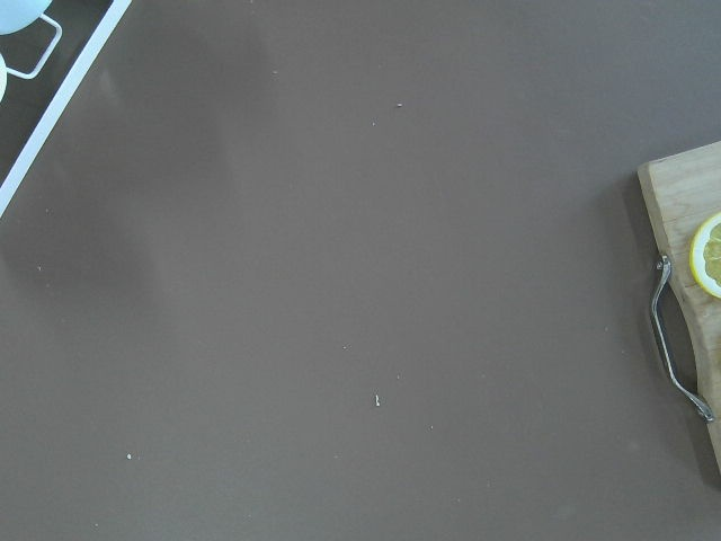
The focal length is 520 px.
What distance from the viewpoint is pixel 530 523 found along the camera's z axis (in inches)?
14.33

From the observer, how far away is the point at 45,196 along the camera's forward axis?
378 mm

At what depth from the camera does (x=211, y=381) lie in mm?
374

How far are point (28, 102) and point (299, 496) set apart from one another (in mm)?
340

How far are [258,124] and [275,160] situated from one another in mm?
28

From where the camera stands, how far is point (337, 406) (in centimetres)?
36.9

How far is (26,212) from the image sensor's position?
1.246 ft

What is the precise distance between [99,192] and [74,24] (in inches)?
4.64

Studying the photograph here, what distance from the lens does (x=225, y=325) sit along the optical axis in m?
0.373

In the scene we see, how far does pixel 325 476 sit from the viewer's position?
0.371m

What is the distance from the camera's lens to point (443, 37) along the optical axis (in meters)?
0.359

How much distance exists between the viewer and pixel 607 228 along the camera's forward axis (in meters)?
0.356

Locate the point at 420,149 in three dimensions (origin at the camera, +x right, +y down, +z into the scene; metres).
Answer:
(0.042, -0.085, 0.362)

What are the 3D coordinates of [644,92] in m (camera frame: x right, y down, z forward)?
(0.192, -0.122, 0.353)

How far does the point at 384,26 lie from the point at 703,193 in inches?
9.39

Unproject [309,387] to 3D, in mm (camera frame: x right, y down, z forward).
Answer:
(-36, 81, 370)

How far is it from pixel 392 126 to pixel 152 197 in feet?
0.583

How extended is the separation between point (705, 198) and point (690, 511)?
21.3 cm
